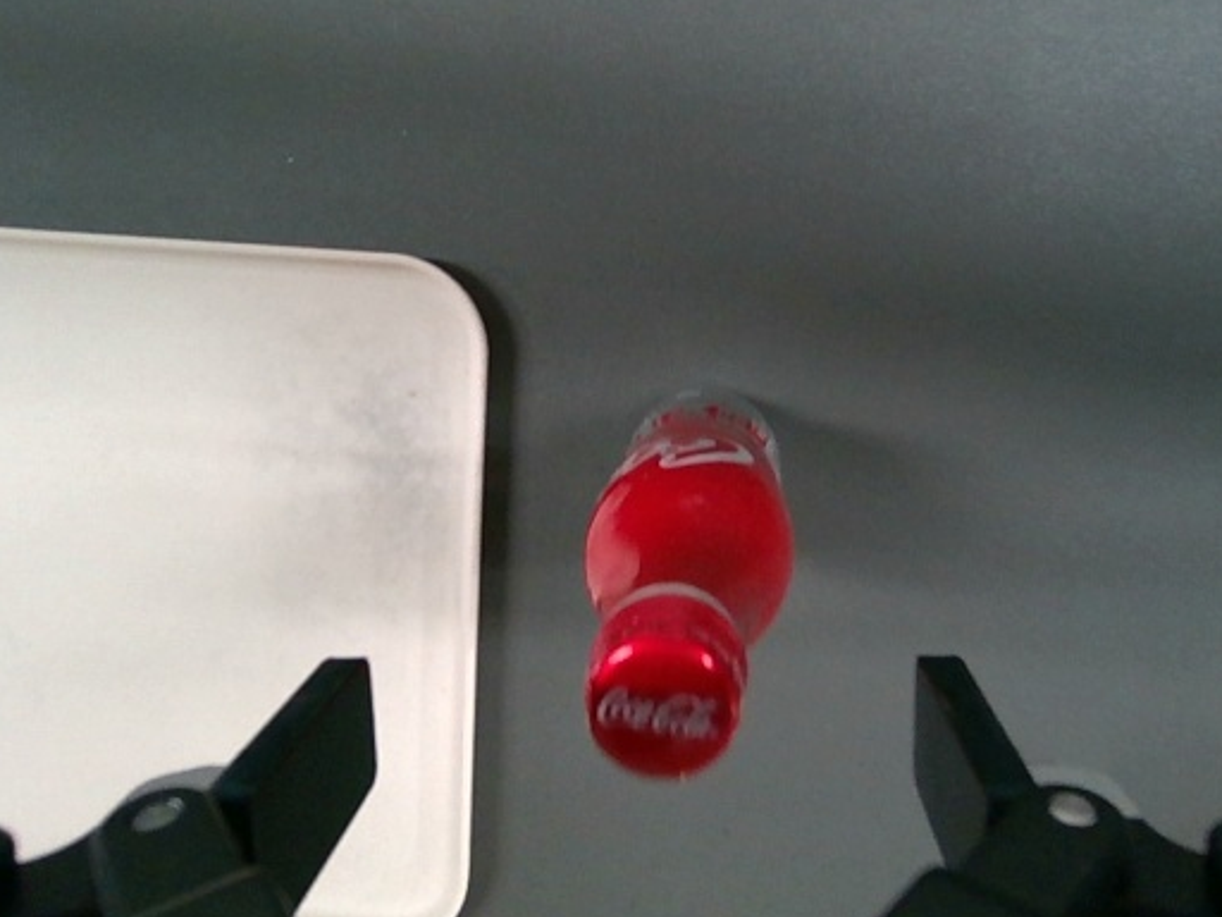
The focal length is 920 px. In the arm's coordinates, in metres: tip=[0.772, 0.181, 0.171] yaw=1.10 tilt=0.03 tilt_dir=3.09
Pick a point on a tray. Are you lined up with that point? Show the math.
Tray: pixel (156, 502)
Where the gripper would land: (633, 675)
Offset right in the image ≈ -0.192 m
Offset up in the image ≈ -0.015 m (measured parallel to the ground, though from here the point appears above the landing spot)
Image right, in the arm's axes = (cos(yaw), sin(yaw)) = (cos(1.10), sin(1.10)) = (0.454, 0.891)
Image up, in the arm's axes = (-sin(yaw), cos(yaw)) = (-0.891, 0.454)
Move = offset right × image right + offset up × image up = -0.192 × (0.454, 0.891) + (-0.015) × (-0.891, 0.454) = (-0.074, -0.178) m
New position = tip + move = (0.772, 0.181) + (-0.074, -0.178) = (0.698, 0.003) m
Length of the move = √((-0.074)² + (-0.178)²) = 0.193 m
Lined up (within 0.02 m)? 0.193 ≥ 0.02, so no
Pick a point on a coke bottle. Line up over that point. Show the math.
Coke bottle: pixel (688, 545)
Where the gripper would land: (633, 675)
Offset right in the image ≈ 0.008 m
Offset up in the image ≈ 0.010 m
Image right, in the arm's axes = (cos(yaw), sin(yaw)) = (cos(1.10), sin(1.10)) = (0.454, 0.891)
Image up, in the arm's axes = (-sin(yaw), cos(yaw)) = (-0.891, 0.454)
Move = offset right × image right + offset up × image up = 0.008 × (0.454, 0.891) + 0.010 × (-0.891, 0.454) = (-0.005, 0.012) m
New position = tip + move = (0.772, 0.181) + (-0.005, 0.012) = (0.767, 0.193) m
Length of the move = √((-0.005)² + 0.012²) = 0.013 m
Already lined up (within 0.02 m)? 0.013 < 0.02, so yes
